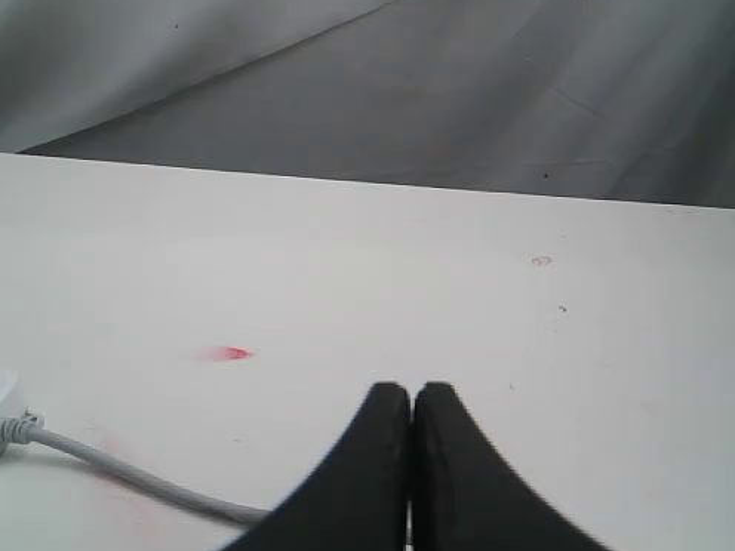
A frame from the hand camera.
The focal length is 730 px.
From the camera's point of view, is point (x=663, y=451) or point (x=580, y=95) farther away? point (x=580, y=95)
Compare the depth of point (x=377, y=92) and point (x=199, y=187); which is closer to the camera? point (x=199, y=187)
Distance of point (x=409, y=71) from the lens? around 96.6 centimeters
200 centimeters — is point (x=351, y=21) closer than that to the camera? Return a boolean. true
For this image, determine the depth of point (x=49, y=141). around 102.2 centimeters
Please determine how far apart point (x=199, y=187) and point (x=351, y=21) are. around 37.5 centimeters
